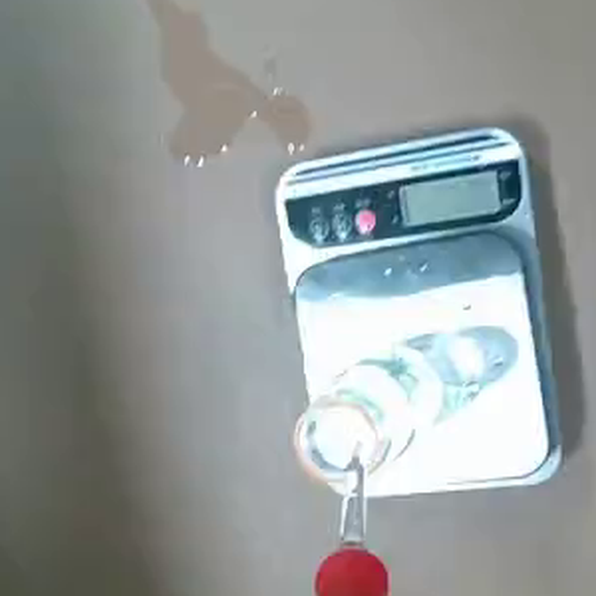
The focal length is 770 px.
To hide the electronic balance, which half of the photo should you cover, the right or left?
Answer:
right
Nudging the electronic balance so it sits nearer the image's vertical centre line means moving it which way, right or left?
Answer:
left
